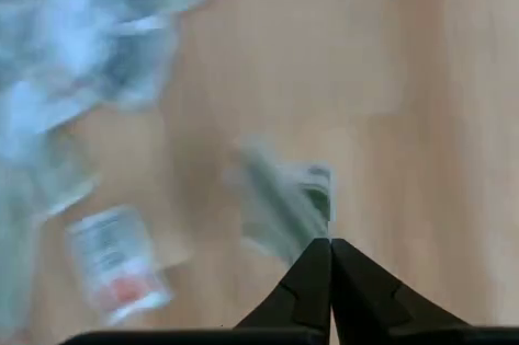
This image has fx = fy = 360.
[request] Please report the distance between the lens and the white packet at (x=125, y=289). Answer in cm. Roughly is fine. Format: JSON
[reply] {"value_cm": 19}
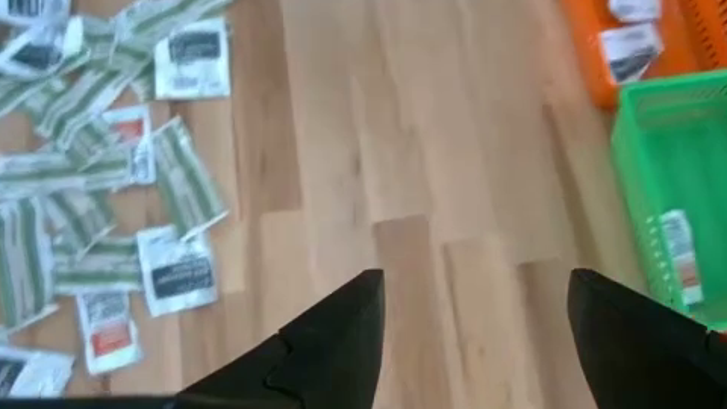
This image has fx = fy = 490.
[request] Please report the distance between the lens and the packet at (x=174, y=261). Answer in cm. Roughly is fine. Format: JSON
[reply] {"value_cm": 32}
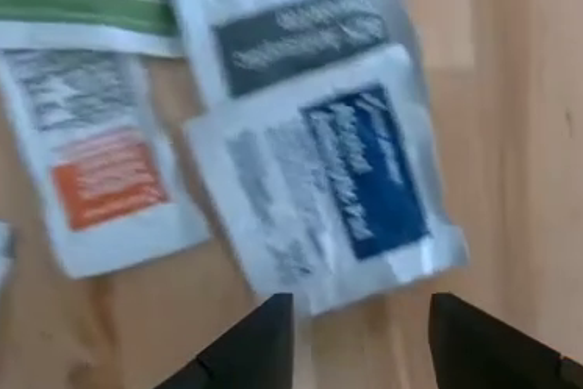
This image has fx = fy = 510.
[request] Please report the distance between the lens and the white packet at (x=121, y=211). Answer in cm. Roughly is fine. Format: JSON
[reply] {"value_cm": 11}
